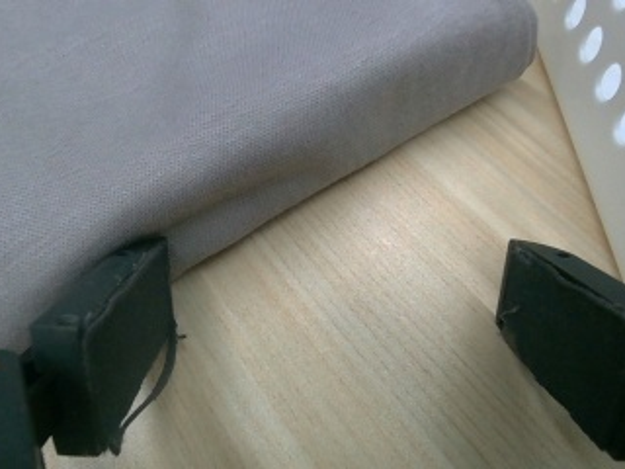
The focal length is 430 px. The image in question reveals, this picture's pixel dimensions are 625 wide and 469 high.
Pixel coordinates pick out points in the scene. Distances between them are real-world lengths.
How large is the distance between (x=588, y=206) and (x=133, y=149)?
0.12 meters

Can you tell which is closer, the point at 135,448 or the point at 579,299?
the point at 579,299

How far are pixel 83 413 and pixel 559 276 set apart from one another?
0.256ft

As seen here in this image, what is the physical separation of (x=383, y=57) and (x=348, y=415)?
8.5 centimetres

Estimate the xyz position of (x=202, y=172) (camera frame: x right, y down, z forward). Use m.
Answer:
(-0.024, -0.014, 0.093)

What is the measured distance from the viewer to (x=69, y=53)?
12.1cm

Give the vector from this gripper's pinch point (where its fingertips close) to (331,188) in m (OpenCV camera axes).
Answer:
(0.001, -0.020, 0.010)

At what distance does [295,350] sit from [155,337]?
0.114 ft

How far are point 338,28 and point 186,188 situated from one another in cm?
5.9

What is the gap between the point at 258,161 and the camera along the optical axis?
0.10 m

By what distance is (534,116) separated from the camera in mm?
137

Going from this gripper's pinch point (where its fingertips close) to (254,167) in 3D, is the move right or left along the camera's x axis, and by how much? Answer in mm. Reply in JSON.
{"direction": "left", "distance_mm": 18}

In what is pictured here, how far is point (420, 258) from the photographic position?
112mm

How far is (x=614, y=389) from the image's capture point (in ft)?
0.20

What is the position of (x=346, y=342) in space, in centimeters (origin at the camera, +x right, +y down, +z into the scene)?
(0.8, 2.6, 10.1)

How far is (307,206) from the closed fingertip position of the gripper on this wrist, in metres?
0.02

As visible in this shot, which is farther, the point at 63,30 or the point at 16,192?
the point at 63,30

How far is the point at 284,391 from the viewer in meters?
0.10

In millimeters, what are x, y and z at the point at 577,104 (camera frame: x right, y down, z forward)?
(77, -38, 127)

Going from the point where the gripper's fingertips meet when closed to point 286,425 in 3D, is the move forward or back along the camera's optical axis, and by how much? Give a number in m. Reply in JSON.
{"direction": "back", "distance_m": 0.021}

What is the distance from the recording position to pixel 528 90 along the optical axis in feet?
0.47

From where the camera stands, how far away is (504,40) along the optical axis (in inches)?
4.75

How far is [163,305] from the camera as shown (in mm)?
80

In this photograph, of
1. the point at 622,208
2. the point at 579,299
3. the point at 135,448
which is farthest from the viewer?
the point at 622,208

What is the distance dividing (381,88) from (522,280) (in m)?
0.06

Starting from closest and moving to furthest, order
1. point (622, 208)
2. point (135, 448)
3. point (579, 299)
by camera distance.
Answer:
point (579, 299) → point (135, 448) → point (622, 208)

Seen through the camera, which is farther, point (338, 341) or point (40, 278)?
point (338, 341)
